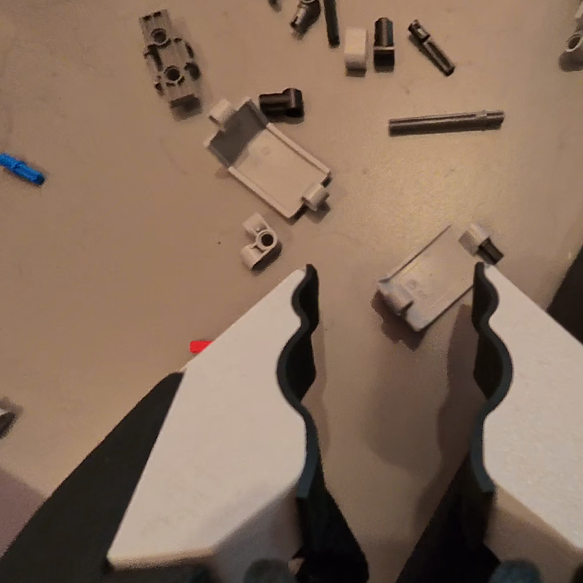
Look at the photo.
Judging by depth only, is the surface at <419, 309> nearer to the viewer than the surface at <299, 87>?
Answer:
yes
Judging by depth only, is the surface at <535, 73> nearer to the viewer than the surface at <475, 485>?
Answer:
no
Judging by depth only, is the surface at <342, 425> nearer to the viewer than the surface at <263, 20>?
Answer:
yes
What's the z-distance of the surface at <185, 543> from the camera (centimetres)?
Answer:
6.6 cm
